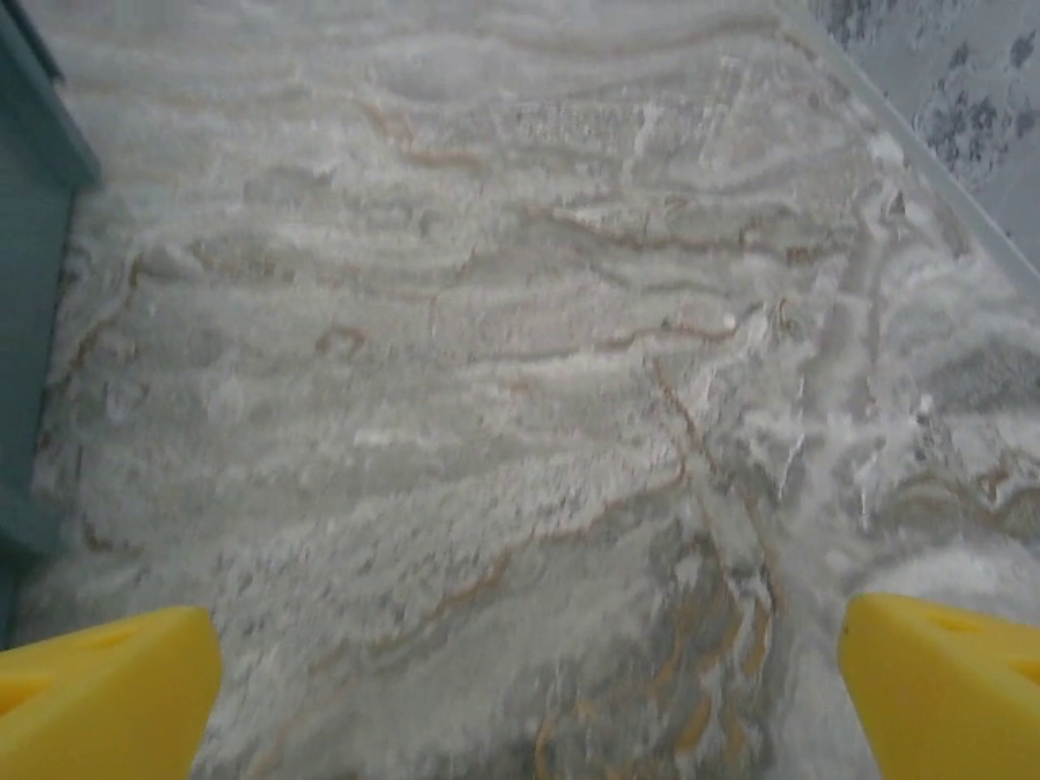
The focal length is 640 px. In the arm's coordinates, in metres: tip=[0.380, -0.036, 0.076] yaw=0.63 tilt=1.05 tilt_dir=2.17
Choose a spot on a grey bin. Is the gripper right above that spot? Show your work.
Grey bin: at (49, 161)
Going straight down, the gripper lands at: (517, 700)
Offset right in the picture: about -0.155 m
Offset up in the picture: about 0.160 m
Picture right, in the arm's axes = (cos(yaw), sin(yaw)) = (cos(0.63), sin(0.63)) = (0.808, 0.589)
Picture up, in the arm's axes = (-sin(yaw), cos(yaw)) = (-0.589, 0.808)
Move = offset right * picture right + offset up * picture up = -0.155 * (0.808, 0.589) + 0.160 * (-0.589, 0.808) = (-0.219, 0.038) m
Target = tip + move = (0.380, -0.036) + (-0.219, 0.038) = (0.161, 0.002) m
Length of the move = sqrt((-0.219)^2 + 0.038^2) = 0.222 m
Lined up (within 0.02 m)? 0.222 >= 0.02, so no
